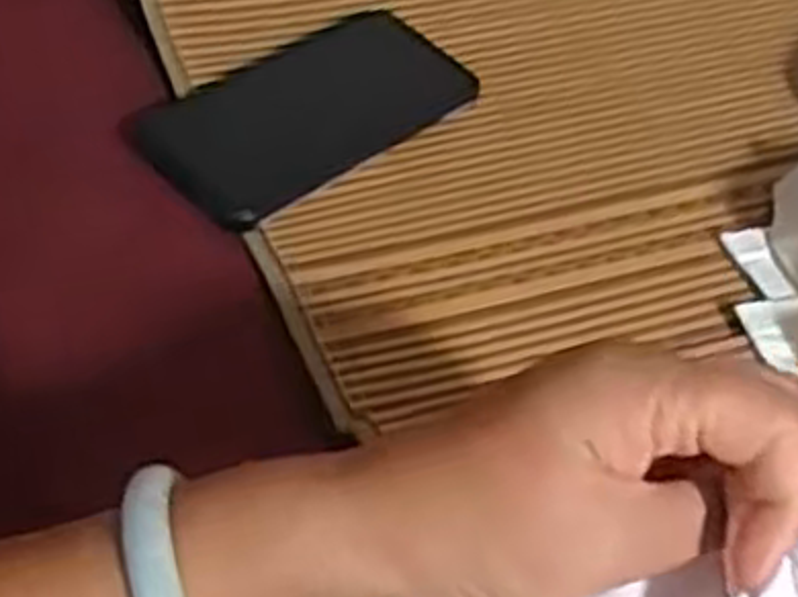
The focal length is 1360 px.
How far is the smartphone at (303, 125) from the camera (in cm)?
65.6
